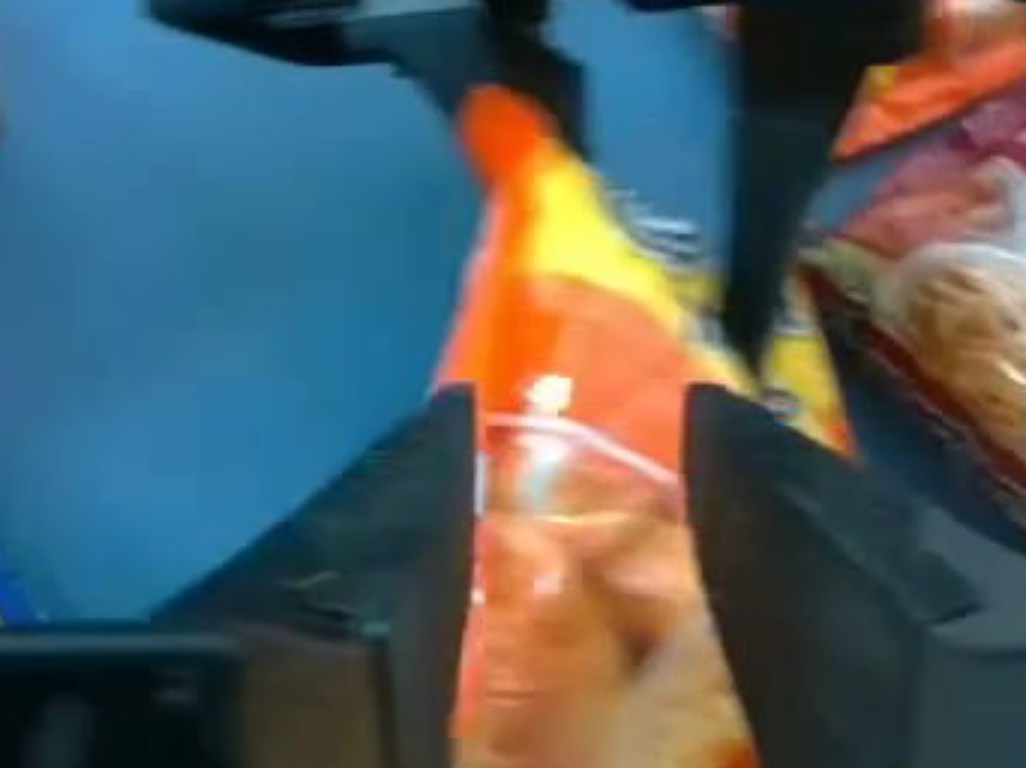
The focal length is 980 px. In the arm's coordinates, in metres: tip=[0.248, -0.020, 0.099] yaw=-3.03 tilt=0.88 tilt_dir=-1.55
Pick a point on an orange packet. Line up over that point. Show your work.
Orange packet: at (568, 439)
Going straight down, the gripper lands at: (563, 464)
Offset right in the picture ≈ 0.000 m
Offset up in the picture ≈ 0.003 m
Picture right, in the arm's axes = (cos(yaw), sin(yaw)) = (cos(-3.03), sin(-3.03)) = (-0.994, -0.111)
Picture up, in the arm's axes = (-sin(yaw), cos(yaw)) = (0.111, -0.994)
Move = offset right × picture right + offset up × picture up = 0.000 × (-0.994, -0.111) + 0.003 × (0.111, -0.994) = (0.000, -0.003) m
New position = tip + move = (0.248, -0.020) + (0.000, -0.003) = (0.248, -0.023) m
Length of the move = √(0.000² + (-0.003)²) = 0.003 m
Lined up already (within 0.02 m)? 0.003 < 0.02, so yes
